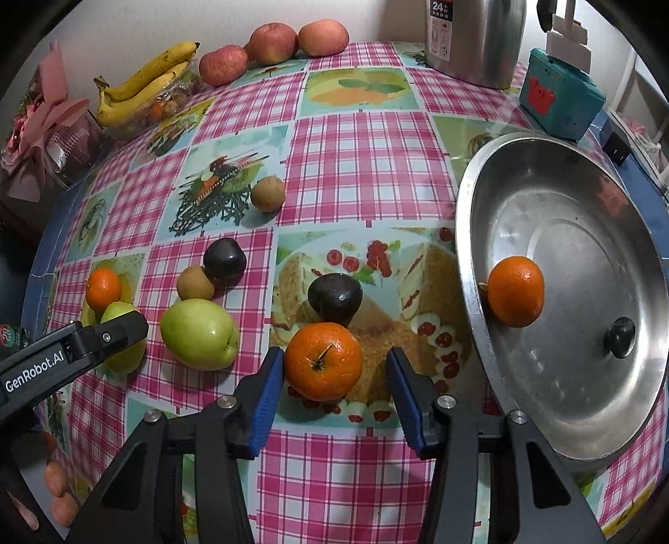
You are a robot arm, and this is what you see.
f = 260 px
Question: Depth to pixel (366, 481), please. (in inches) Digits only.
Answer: 4.1

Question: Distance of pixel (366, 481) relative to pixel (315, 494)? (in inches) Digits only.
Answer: 1.1

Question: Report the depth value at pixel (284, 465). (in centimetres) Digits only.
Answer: 11.2

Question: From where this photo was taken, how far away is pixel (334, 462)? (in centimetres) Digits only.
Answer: 11.0

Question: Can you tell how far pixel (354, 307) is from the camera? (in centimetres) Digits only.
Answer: 12.2

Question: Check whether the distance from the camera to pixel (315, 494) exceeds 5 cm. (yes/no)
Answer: Yes.

